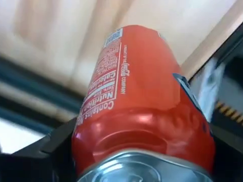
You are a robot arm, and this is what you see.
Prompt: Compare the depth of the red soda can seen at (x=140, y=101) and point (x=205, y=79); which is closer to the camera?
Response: That would be the red soda can seen at (x=140, y=101).

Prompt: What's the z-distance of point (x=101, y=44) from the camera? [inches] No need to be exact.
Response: Somewhere near 7 inches.

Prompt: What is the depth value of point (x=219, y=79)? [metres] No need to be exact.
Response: Depth: 0.17 metres.

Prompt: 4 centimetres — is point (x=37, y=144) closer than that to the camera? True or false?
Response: False

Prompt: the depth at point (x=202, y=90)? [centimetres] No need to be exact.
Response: The depth is 16 centimetres.

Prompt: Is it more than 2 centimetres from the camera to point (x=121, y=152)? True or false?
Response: True

